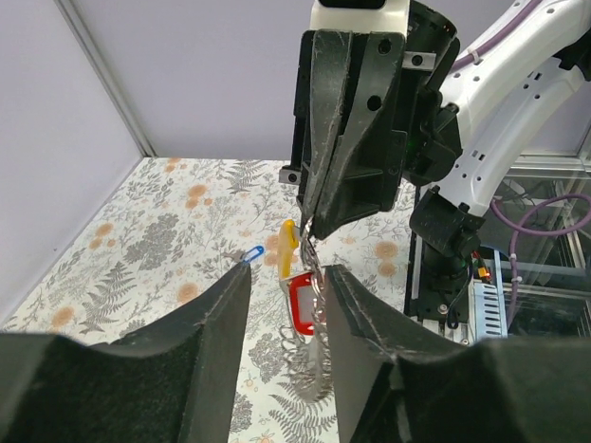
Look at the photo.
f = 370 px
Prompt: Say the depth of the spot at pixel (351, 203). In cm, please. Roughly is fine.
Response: 22

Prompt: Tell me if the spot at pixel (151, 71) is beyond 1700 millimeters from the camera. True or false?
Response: False

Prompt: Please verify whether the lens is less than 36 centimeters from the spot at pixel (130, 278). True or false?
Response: False

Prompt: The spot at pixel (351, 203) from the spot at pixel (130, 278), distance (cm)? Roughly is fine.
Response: 61

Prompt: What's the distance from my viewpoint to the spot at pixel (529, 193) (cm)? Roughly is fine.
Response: 71

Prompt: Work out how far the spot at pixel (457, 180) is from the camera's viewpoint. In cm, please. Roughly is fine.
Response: 48

